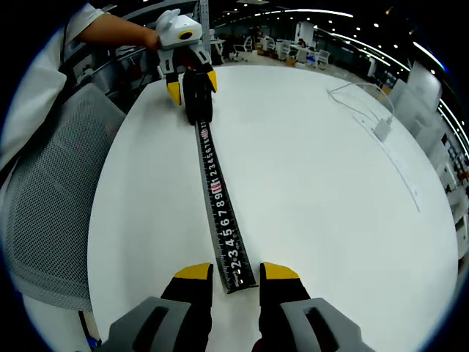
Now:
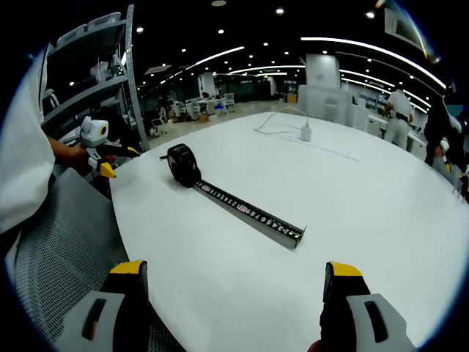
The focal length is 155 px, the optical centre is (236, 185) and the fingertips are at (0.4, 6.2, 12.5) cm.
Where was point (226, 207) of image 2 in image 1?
[202, 174]
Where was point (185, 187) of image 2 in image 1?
[189, 123]
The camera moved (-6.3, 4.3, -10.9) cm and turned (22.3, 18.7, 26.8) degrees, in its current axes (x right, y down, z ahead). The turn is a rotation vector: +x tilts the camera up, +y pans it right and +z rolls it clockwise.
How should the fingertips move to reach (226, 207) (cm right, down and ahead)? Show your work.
Same point in image 1: (202, 174)
Lens distortion: small
With the camera's turn undone = (202, 174) rotated by (-22.3, -18.7, -26.8) degrees = (153, 272)
Parallax in x = 153 - 226 = -73 px
Pixels from centre = 153 - 236 = -83 px
Depth = (focal length · move right - pixels from centre · move ahead) / parallax = (155 · (-6.3) - (-83) · (-10.9)) / (-73) = (-976.5 - 904.7) / (-73) = -1881.2 / (-73) = 25.8 cm
Right of the camera = (x - centre x) · depth / focal length = (226 - 236) · 25.8 / 155 = -1.7 cm
Down from the camera = (y - centre y) · depth / focal length = (207 - 185) · 25.8 / 155 = 3.7 cm
Offset = (right, down, depth) - fingertips = (-1.7, 3.7, 25.8) - (0.4, 6.2, 12.5) = (-2.1, -2.5, 13.3) cm
Between the fingers? no
